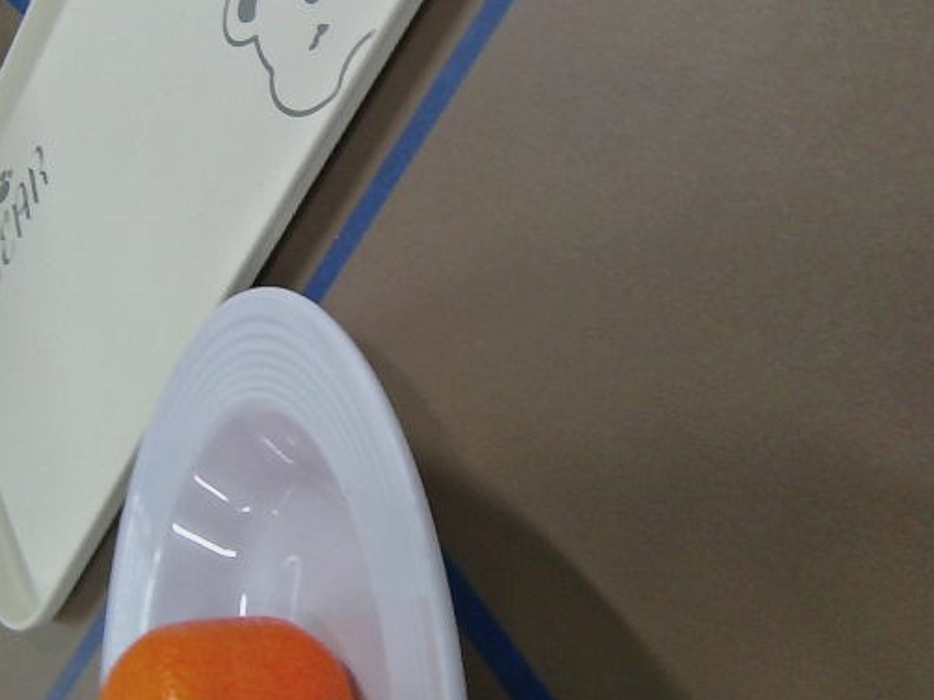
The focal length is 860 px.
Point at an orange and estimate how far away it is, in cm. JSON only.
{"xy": [218, 687], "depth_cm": 19.0}
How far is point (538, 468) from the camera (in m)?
0.217
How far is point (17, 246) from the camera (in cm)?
45.0
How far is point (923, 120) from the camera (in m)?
0.172
